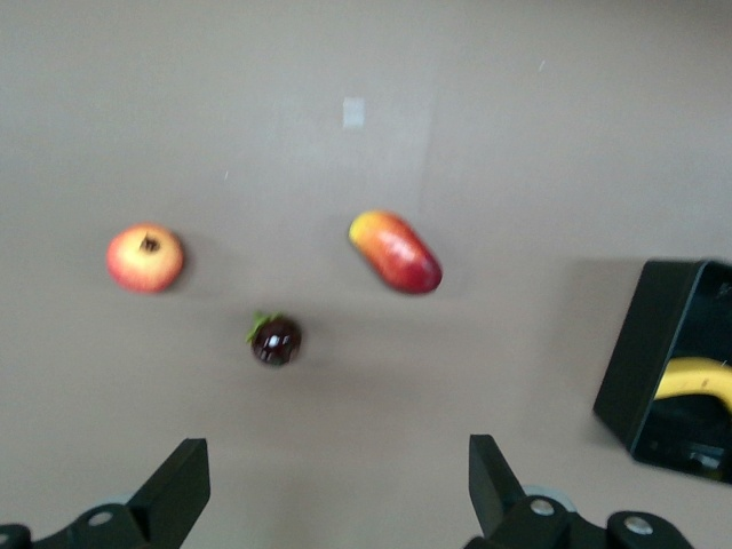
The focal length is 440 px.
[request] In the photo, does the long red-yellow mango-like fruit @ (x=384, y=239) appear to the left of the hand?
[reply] No
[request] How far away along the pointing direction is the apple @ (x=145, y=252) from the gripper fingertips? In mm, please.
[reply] That'd be 313 millimeters.
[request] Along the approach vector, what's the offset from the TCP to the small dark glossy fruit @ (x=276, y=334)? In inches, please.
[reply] 13.7 inches.
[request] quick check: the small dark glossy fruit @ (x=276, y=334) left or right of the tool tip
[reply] Left, no doubt.
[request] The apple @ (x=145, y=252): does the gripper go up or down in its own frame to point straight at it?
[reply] You'd move up.
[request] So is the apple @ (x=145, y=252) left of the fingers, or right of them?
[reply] The answer is left.
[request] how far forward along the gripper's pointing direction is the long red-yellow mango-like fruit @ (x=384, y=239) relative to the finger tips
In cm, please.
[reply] Something like 33.9 centimeters.
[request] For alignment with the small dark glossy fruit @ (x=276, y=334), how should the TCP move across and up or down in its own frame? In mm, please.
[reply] Move 98 millimeters left and 32 millimeters down.
